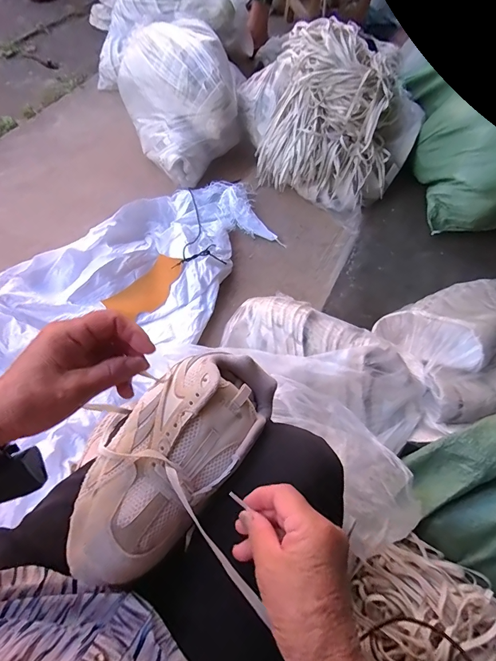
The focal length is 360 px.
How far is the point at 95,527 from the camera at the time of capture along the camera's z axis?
317 millimetres

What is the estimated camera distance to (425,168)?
42.89 inches

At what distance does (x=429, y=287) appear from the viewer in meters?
0.991

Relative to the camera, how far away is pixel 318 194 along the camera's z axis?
108.4 cm

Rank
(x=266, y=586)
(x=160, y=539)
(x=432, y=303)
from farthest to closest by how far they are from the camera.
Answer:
(x=432, y=303) → (x=160, y=539) → (x=266, y=586)

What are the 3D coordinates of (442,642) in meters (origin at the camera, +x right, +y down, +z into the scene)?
(0.269, 0.431, 0.498)

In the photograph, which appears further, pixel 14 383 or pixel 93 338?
pixel 93 338

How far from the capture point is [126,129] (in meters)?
1.257

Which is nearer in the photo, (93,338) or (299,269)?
(93,338)

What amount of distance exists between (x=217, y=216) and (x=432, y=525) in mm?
864

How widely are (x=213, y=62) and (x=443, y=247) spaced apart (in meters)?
0.854

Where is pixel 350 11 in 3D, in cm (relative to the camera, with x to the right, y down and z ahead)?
(46.4, -143.7, 162.4)

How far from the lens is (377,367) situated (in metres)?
0.683

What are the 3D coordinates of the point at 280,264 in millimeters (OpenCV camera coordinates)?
(92, -188, 1023)

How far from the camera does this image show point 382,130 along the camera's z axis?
110.4cm

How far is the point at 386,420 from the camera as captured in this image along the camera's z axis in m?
0.682

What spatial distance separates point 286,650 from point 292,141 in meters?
1.078

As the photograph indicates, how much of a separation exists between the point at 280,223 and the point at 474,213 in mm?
541

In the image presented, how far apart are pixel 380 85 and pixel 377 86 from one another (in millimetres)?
10

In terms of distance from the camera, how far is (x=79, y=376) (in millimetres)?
270

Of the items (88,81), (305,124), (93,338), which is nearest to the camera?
(93,338)

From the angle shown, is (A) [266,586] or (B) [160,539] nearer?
(A) [266,586]

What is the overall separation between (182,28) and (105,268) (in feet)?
2.708
